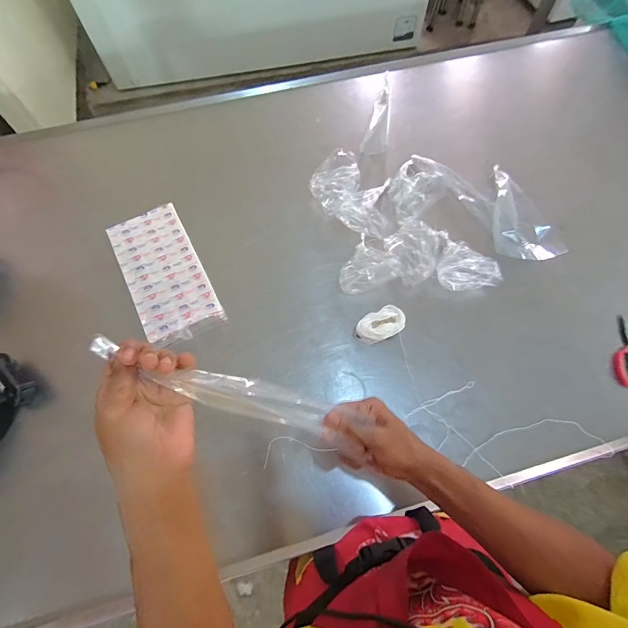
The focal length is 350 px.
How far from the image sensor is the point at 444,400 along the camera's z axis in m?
0.645

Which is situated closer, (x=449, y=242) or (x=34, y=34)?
(x=449, y=242)

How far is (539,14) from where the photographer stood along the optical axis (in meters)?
1.595

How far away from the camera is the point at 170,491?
0.963ft

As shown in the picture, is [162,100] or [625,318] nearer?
[625,318]

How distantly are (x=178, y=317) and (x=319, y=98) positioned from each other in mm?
693

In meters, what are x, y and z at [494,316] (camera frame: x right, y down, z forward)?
(0.377, 0.004, 0.738)

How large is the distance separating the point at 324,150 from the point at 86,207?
2.199ft

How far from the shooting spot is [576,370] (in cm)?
68.7

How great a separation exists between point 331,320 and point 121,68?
87.78 inches

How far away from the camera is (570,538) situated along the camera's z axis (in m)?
0.361

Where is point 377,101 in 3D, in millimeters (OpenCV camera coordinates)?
(173, -581, 966)

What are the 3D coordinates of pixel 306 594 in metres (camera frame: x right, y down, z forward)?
(-0.010, 0.385, 0.484)

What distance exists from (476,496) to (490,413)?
292 mm

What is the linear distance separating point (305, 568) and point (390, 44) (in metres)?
2.684

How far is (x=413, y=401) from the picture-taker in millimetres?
654

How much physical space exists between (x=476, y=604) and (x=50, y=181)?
119.1cm

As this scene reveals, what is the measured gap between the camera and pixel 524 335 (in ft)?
2.366

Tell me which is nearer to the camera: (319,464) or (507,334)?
(319,464)

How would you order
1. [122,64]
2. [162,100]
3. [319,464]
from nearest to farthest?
[319,464], [122,64], [162,100]

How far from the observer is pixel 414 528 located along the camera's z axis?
0.488 m

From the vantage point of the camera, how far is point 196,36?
2.035 m

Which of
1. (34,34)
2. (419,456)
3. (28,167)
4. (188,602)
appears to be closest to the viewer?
(188,602)
